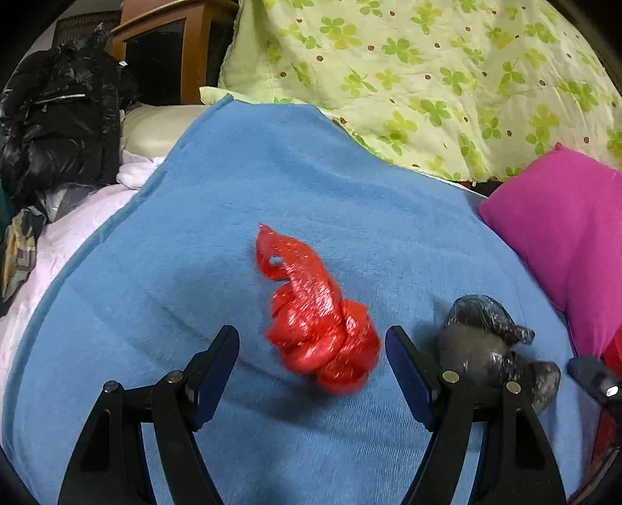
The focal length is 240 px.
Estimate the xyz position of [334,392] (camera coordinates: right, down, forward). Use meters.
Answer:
(0.014, 0.074, 0.126)

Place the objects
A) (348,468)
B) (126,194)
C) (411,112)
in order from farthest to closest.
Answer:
(411,112) → (126,194) → (348,468)

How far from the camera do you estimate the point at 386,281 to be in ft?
0.695

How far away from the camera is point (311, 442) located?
115 mm

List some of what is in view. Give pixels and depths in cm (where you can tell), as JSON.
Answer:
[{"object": "green clover-print quilt", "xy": [428, 78], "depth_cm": 49.8}, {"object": "pink pillow", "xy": [564, 233]}, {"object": "black puffer jacket", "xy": [58, 117]}, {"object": "tied black plastic bag", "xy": [478, 338], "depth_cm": 13.4}, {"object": "wooden cabinet", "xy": [194, 51]}, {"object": "blue blanket", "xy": [233, 218], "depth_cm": 24.8}]

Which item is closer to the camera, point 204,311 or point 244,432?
point 244,432

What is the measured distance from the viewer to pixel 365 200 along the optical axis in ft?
0.997

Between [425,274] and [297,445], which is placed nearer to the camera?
[297,445]

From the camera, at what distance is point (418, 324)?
0.184 m

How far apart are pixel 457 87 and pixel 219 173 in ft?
2.510

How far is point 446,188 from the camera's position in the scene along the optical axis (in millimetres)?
426

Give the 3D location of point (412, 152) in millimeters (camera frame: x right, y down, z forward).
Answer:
(272, -307, 544)

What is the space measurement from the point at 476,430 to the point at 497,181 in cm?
73.4

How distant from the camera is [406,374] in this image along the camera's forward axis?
0.276 ft

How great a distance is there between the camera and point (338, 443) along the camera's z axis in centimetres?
11.6

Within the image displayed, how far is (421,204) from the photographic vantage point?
31.9 centimetres

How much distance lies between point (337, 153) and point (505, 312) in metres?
0.335

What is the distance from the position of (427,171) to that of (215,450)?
0.657m
